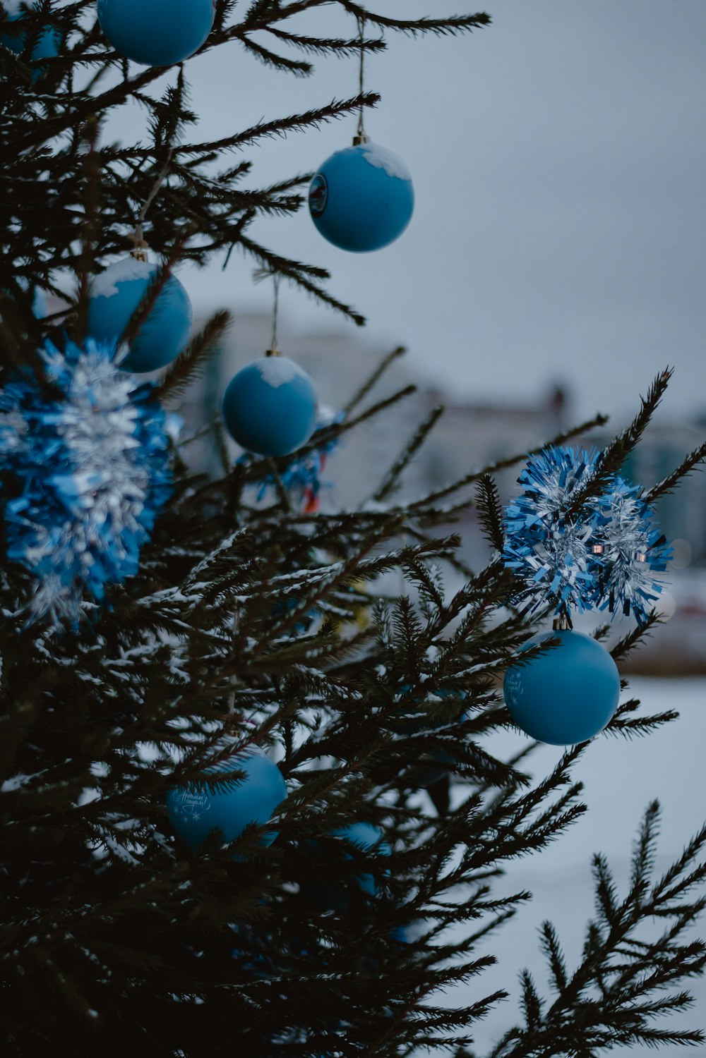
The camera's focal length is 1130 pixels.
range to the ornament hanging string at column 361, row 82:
81.7 cm
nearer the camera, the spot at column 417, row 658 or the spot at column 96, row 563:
the spot at column 96, row 563
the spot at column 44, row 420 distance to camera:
56.3 cm
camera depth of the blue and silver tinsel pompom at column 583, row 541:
72.2 cm
